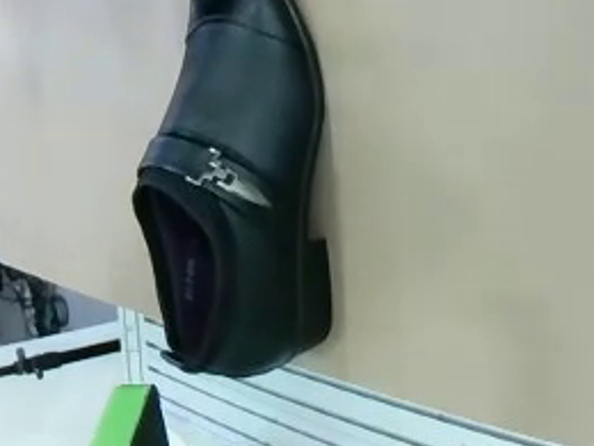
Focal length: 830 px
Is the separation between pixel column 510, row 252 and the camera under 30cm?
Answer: no
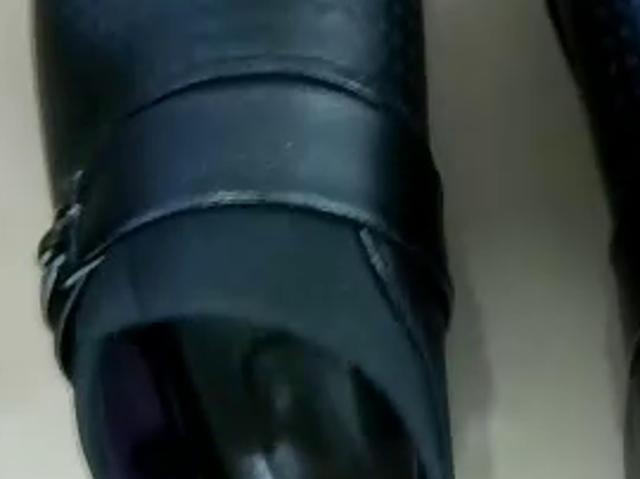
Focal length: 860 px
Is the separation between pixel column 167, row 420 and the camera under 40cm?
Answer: yes
